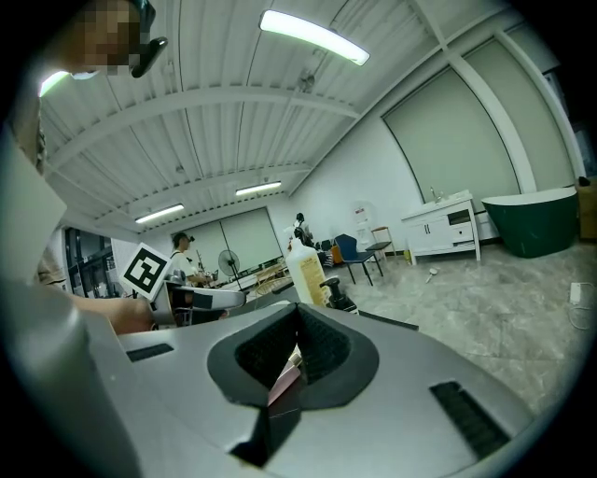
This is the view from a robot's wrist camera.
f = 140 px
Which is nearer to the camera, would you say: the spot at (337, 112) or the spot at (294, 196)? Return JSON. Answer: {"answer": "spot at (337, 112)"}
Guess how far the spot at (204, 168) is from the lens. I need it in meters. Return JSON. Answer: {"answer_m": 2.24}
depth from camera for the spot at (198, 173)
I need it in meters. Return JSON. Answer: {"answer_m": 2.28}
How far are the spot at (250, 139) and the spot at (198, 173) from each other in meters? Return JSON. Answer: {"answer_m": 1.22}
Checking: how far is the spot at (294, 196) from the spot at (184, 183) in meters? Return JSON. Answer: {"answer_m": 3.43}
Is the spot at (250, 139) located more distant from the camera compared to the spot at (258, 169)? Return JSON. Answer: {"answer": false}
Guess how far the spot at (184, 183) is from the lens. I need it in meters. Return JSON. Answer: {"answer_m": 2.34}
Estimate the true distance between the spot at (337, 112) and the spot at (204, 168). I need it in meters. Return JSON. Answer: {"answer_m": 2.55}
